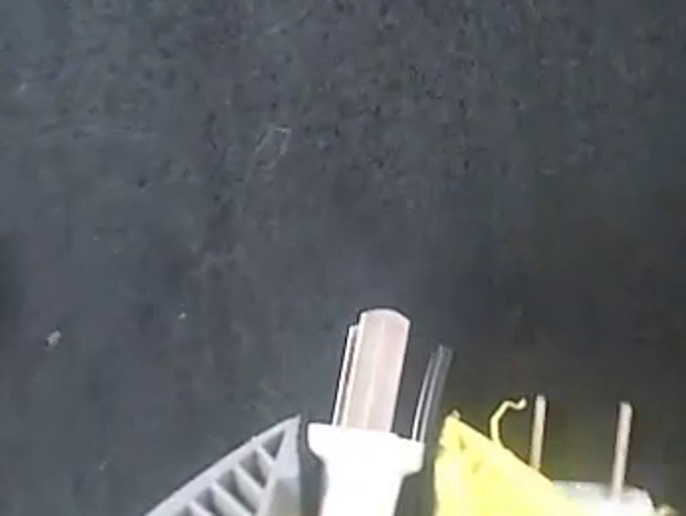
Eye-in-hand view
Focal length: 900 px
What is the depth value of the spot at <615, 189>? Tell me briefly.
Close to 12.2cm.

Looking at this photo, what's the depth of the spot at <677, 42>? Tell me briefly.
It's roughly 12.1cm from the lens.

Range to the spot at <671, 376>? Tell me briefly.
About 12.0cm from the camera.

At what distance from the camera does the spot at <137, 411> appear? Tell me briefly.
13.1cm from the camera.

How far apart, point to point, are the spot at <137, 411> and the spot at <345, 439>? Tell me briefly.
Estimated: 3.3cm.

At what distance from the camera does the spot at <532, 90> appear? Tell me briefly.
It's about 12.4cm away.

